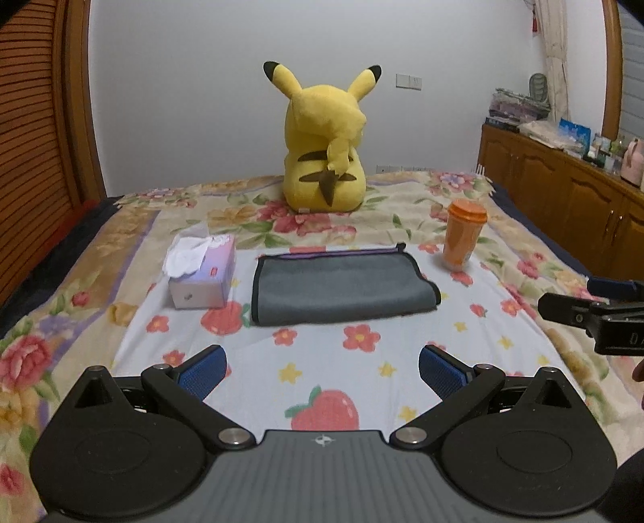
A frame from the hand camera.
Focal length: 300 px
**Depth to the wooden cabinet at (564,201), please. I need it in centimeters.**
Approximately 113.3 centimetres.

**Identify whichever of the surface at (302,133) and the tissue box at (201,270) lies farther from the camera.**
The surface at (302,133).

**Which is farther away in this picture, the grey towel at (342,288) or the yellow plush toy at (326,161)?**
The yellow plush toy.

**Along the viewing direction, how far away is the surface at (522,279) in centimeters?**
Approximately 58.3 centimetres.

**How far is the orange cup at (463,239) from me, looking through this camera in centimeters?**
Approximately 53.3 centimetres.

**Work out how far the surface at (89,149) is from the camera's viewpoint. I need it in centimeters.**
Approximately 128.4 centimetres.

**Do you think the surface at (85,163) or the surface at (290,275) is closer to the camera?**
The surface at (290,275).

